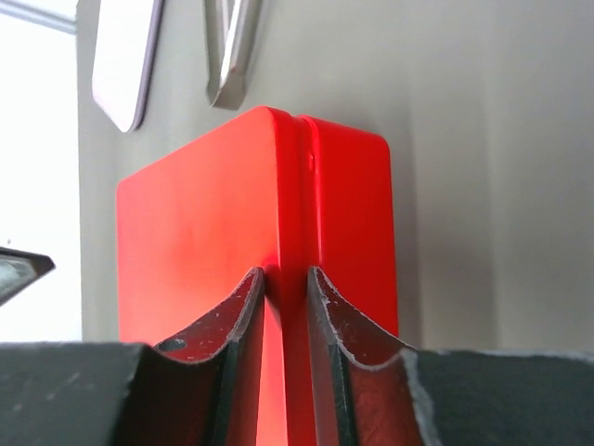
The spot at pixel [490, 31] has a depth from the camera of 153 mm.
When the spot at pixel [183, 79] and the spot at pixel [419, 329] are compared by camera distance, the farther is the spot at pixel [183, 79].
Compared with the spot at pixel [230, 350], the spot at pixel [496, 308] is farther from the lens by 84 mm.
From the lens, the spot at pixel [302, 339] is about 145 mm away.
The spot at pixel [136, 67] has a depth from the camera of 463 mm.
The actual distance between the spot at pixel [302, 339] and the spot at pixel [230, 350] is close to 79 mm.
